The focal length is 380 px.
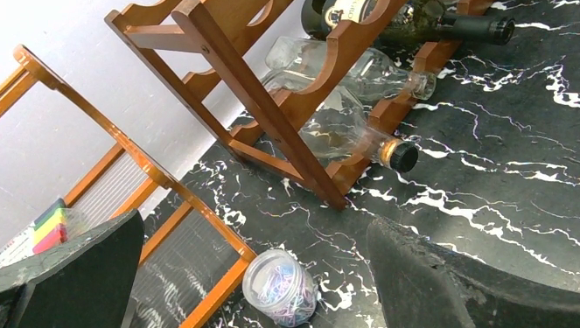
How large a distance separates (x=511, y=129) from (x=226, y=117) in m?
0.45

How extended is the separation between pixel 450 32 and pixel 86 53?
0.49m

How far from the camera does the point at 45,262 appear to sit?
8.8cm

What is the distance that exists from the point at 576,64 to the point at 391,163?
21.5 centimetres

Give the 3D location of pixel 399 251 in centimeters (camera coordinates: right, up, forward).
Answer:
(3.3, -2.7, 11.8)

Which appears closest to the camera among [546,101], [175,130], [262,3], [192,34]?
[192,34]

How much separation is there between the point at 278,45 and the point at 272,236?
0.991 feet

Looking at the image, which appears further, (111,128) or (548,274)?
(111,128)

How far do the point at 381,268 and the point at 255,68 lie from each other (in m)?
0.60

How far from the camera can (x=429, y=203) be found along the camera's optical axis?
38.4 centimetres

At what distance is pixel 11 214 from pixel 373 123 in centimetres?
53.5

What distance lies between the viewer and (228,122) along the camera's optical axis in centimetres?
68.1

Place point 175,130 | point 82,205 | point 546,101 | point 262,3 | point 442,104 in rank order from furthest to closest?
1. point 175,130
2. point 442,104
3. point 82,205
4. point 546,101
5. point 262,3

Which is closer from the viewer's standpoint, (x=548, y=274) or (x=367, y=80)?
(x=548, y=274)

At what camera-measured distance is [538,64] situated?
42.5 cm

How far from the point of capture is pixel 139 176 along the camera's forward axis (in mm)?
394

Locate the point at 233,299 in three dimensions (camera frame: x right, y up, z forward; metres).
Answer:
(-0.066, -0.156, 0.426)

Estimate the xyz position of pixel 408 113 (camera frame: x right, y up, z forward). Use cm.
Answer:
(14.2, 6.1, 47.3)

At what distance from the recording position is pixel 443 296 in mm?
90

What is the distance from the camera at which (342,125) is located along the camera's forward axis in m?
0.42

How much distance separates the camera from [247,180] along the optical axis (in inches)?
21.61

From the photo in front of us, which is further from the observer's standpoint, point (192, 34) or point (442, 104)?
point (442, 104)

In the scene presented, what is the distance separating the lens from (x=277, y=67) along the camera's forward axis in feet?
1.89
